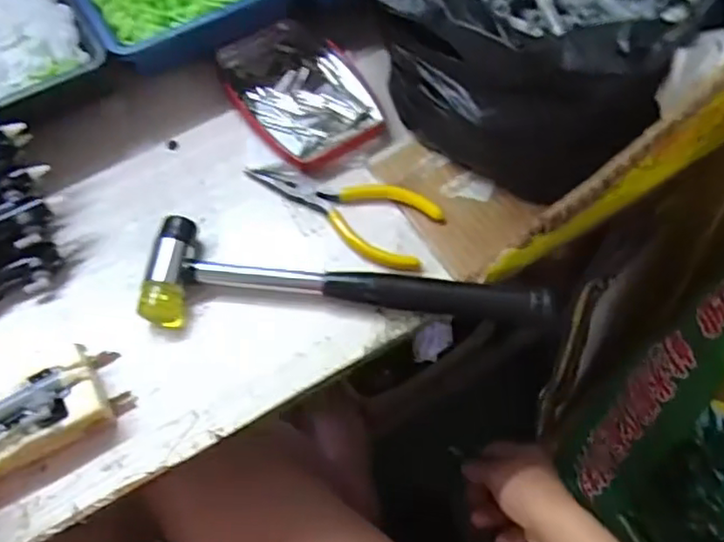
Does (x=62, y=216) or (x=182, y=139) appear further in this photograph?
(x=182, y=139)

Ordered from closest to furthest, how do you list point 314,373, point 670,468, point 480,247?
point 314,373
point 480,247
point 670,468

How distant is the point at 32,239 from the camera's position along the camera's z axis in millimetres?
373

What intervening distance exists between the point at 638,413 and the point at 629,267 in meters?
0.140

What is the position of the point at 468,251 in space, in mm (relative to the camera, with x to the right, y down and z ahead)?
(65, -12, 401)

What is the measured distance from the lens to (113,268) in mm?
396

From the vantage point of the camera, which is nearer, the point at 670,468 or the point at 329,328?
the point at 329,328

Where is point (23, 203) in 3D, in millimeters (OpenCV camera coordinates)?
(-195, -39, 377)

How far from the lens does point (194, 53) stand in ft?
1.484

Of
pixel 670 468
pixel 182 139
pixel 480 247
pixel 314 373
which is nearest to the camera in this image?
pixel 314 373

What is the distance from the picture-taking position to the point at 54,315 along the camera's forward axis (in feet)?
1.260

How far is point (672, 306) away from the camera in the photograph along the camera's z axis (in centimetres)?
68.5

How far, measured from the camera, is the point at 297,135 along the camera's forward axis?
17.43 inches

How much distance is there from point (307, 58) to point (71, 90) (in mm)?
160

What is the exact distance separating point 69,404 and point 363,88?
0.908 feet

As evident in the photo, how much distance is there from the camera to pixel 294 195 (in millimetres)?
414

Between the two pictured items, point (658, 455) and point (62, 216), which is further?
point (658, 455)

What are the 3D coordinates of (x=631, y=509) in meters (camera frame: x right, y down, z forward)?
(0.285, 0.252, 0.692)

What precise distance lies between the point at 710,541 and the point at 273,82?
547 millimetres

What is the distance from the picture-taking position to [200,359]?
0.372 metres

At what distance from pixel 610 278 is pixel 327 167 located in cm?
29.1

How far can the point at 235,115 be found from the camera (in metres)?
0.453

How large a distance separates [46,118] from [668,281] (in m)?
0.577
